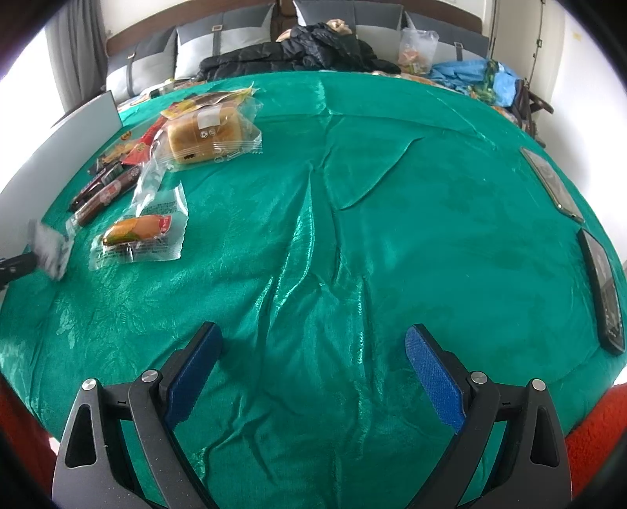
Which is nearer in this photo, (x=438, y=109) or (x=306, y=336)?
(x=306, y=336)

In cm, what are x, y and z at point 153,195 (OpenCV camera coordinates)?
(-13.0, -5.3, 16.5)

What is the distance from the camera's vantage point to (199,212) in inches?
6.44

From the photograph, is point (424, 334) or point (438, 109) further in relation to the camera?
point (438, 109)

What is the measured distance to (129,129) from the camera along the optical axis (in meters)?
0.322

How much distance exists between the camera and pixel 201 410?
8.8 centimetres

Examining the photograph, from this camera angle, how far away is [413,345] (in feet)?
0.322

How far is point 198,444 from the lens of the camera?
0.077 m

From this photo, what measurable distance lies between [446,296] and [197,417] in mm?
145

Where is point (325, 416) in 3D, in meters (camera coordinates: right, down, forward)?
(0.006, 0.069, 0.089)

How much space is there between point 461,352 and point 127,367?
182 mm

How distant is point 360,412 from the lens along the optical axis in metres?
0.090

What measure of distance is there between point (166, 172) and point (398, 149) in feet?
0.763

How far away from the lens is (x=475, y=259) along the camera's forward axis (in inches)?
5.34

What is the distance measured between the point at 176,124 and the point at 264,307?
7.14 inches

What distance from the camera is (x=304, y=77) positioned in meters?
0.403

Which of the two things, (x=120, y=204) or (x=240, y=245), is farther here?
(x=120, y=204)

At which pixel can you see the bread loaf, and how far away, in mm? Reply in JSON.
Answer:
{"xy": [204, 133], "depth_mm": 172}
